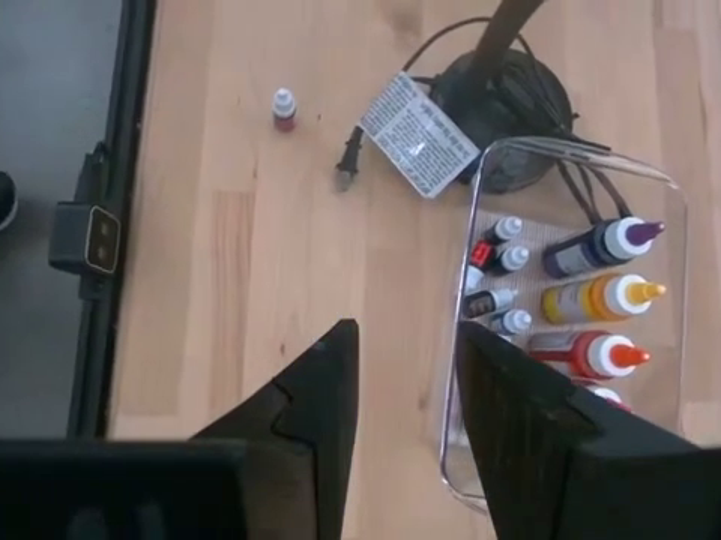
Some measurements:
Question: Taking image rows numbered from the bottom, is the row of the bottle at (x=615, y=242) minus the row of the printed tag at (x=404, y=122) negative or positive?
Answer: negative

Question: Seen through the back of a slide of this image, which side holds the bottle at (x=615, y=242), left or right?
Answer: left

Question: Suppose the robot spins its wrist half a turn around the camera's viewing axis. Would the bottle at (x=615, y=242) then appear left or right of the printed tag at (x=404, y=122)?
Answer: left

